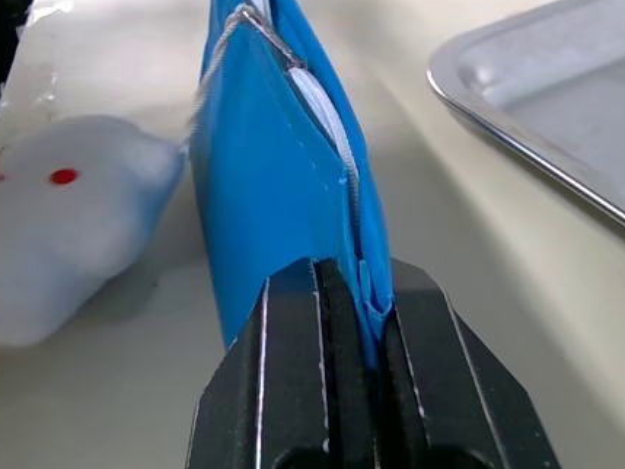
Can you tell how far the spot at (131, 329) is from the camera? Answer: Maybe 178 mm.
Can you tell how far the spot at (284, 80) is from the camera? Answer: Maybe 124 mm.
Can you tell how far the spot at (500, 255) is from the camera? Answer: Maybe 196 mm.
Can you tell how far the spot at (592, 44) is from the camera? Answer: Maybe 285 mm.
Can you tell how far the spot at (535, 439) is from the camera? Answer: Maybe 62 mm.
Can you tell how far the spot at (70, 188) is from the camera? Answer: Maybe 162 mm.
